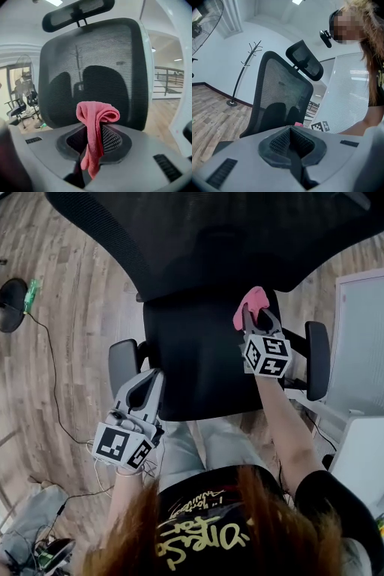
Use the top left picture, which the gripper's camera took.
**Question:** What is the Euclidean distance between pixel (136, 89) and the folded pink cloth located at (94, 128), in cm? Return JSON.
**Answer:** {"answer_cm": 14.7}

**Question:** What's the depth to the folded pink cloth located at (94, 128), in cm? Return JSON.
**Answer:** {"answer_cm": 8.9}

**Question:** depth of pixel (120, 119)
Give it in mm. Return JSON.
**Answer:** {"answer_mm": 146}

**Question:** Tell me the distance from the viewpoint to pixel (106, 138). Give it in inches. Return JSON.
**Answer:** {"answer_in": 3.3}

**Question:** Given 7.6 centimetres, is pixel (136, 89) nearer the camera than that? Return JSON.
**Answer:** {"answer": false}

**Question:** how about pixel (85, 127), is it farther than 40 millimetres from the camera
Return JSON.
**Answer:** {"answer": true}

